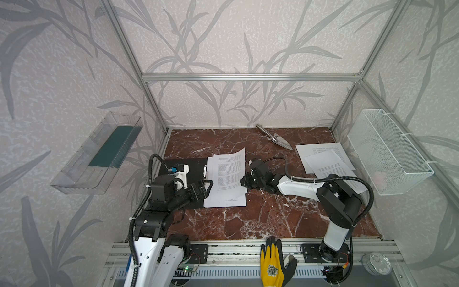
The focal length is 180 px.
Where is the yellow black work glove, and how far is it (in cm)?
(274, 272), 69.4 cm
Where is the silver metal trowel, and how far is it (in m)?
(275, 137), 1.176 m
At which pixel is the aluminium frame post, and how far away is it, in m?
(160, 118), 1.174 m
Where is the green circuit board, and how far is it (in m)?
(188, 269), 0.722 m
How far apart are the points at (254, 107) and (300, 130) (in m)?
0.37
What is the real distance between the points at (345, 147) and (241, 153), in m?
0.69
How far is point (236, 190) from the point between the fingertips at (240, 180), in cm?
6.9
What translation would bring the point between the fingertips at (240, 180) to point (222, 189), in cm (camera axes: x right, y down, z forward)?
-9.4, 5.1, 2.7
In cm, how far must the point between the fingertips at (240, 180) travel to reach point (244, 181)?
11.1
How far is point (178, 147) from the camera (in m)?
1.14
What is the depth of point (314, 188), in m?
0.53
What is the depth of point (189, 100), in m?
1.10
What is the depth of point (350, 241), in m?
0.76
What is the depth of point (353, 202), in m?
0.50
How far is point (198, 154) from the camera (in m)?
1.10
